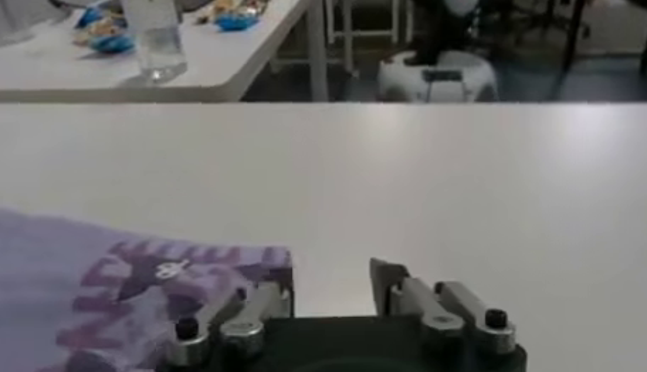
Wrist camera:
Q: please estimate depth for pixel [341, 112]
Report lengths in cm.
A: 55.4cm
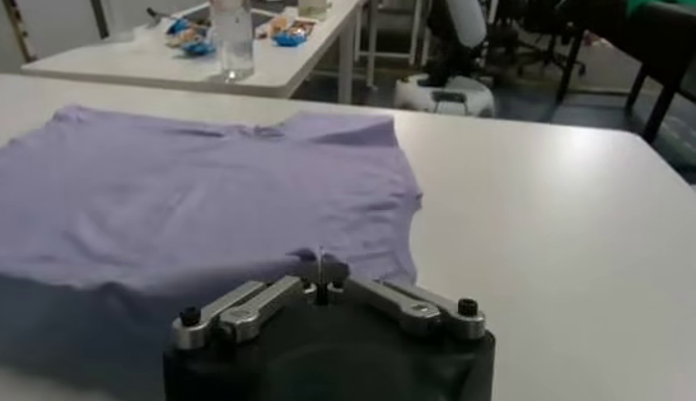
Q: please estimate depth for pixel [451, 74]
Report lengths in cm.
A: 242.6cm
